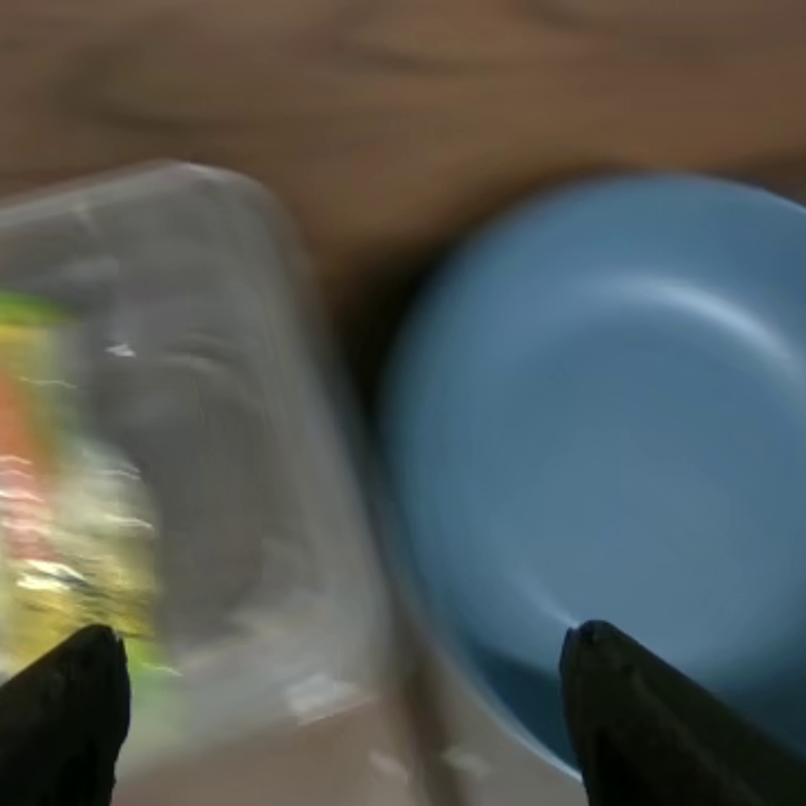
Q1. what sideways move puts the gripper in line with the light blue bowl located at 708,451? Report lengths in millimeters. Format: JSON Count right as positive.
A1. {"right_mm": 142}

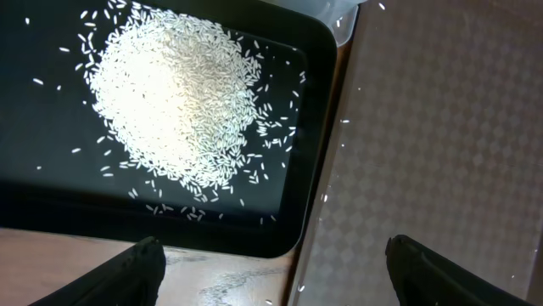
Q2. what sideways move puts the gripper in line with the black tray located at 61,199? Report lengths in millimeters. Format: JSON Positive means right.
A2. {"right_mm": -167}

